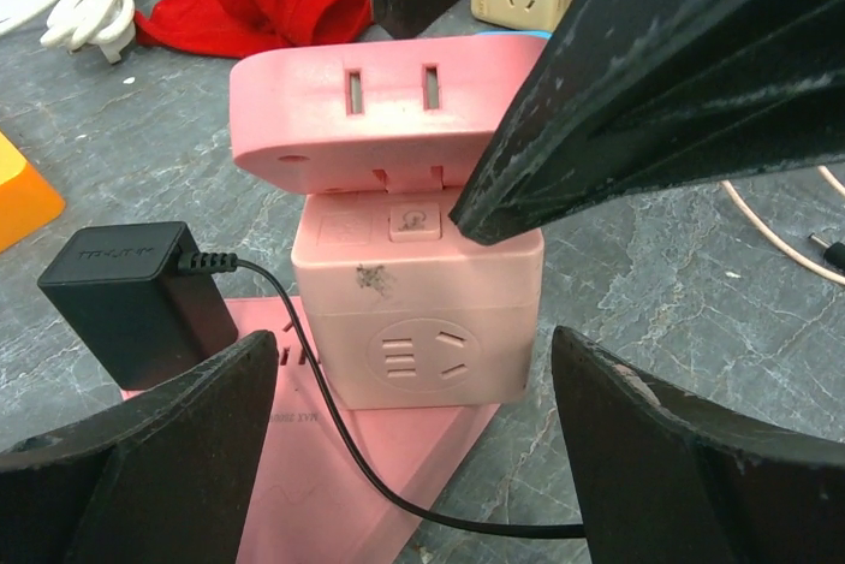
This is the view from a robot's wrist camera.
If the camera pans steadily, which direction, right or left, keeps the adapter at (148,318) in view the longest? Left.
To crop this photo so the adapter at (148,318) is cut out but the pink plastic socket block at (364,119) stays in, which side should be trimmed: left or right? Left.
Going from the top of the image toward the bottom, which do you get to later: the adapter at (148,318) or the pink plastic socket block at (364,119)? The adapter.
